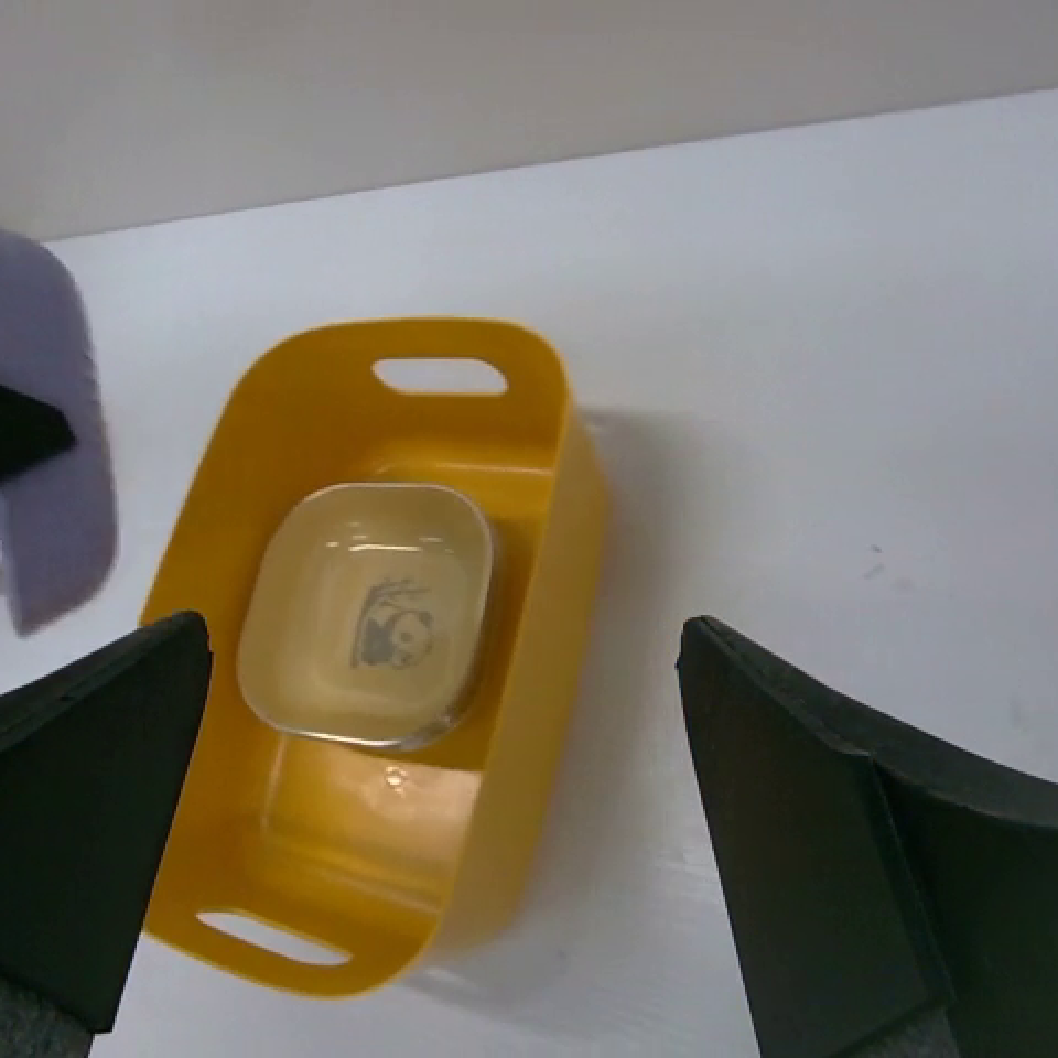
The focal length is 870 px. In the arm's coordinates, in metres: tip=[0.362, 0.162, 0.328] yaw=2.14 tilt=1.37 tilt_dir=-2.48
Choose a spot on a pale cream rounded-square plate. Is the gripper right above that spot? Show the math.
Pale cream rounded-square plate: pixel (373, 613)
Going straight down, the gripper lands at: (740, 843)
Offset right in the image ≈ -0.182 m
Offset up in the image ≈ 0.129 m
Image right, in the arm's axes = (cos(yaw), sin(yaw)) = (cos(2.14), sin(2.14)) = (-0.539, 0.842)
Image up, in the arm's axes = (-sin(yaw), cos(yaw)) = (-0.842, -0.539)
Move = offset right × image right + offset up × image up = -0.182 × (-0.539, 0.842) + 0.129 × (-0.842, -0.539) = (-0.011, -0.223) m
Target = tip + move = (0.362, 0.162) + (-0.011, -0.223) = (0.351, -0.061) m
Distance to move = √((-0.011)² + (-0.223)²) = 0.223 m
Lined up (within 0.02 m)? 0.223 ≥ 0.02, so no
